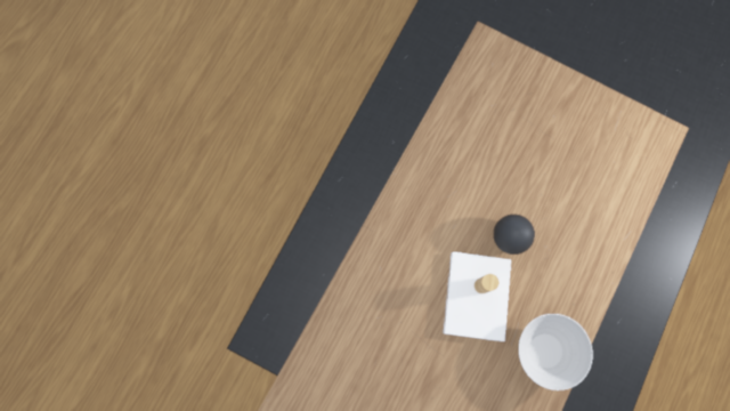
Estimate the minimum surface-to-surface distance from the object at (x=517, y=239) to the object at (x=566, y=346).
8.8 cm
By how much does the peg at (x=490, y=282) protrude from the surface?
5.2 cm
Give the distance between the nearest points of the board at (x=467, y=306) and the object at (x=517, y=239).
0.8 cm
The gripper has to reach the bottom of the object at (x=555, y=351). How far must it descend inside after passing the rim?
4.0 cm
